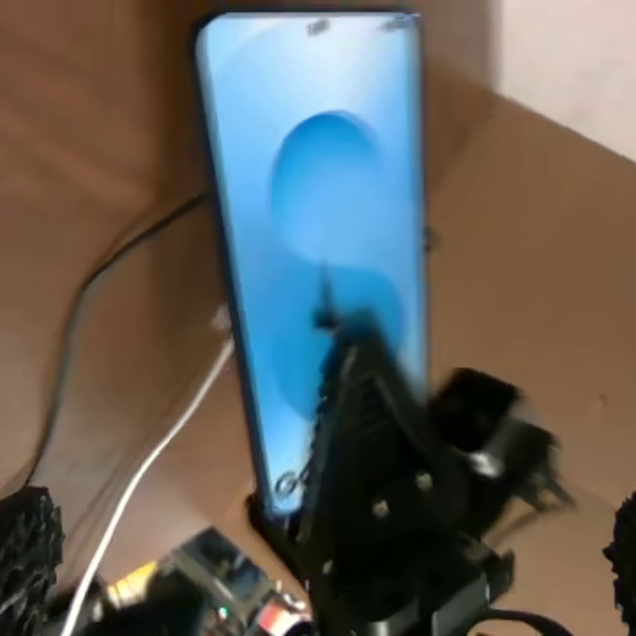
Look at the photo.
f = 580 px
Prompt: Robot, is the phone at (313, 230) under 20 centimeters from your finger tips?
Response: yes

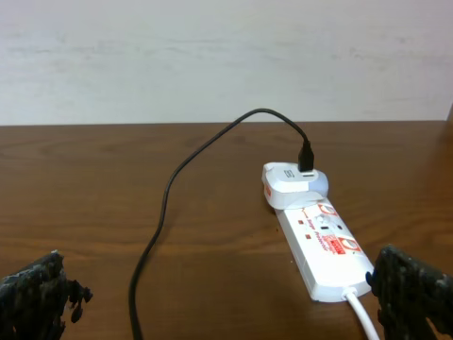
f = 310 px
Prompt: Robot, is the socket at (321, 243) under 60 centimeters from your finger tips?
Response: yes

